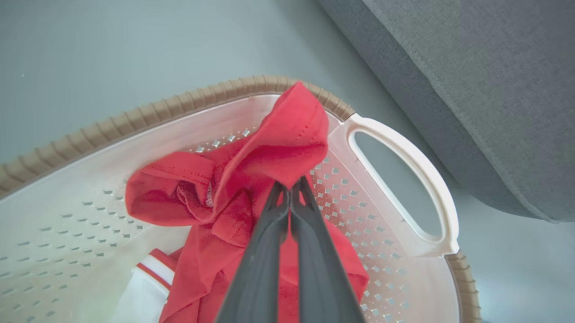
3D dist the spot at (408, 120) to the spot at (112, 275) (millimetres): 424
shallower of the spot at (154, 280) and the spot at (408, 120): spot at (154, 280)
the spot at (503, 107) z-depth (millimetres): 211
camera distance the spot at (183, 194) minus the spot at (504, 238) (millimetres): -245
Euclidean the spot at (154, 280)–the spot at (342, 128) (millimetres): 213
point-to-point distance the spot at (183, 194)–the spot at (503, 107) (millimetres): 313
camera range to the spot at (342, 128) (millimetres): 164
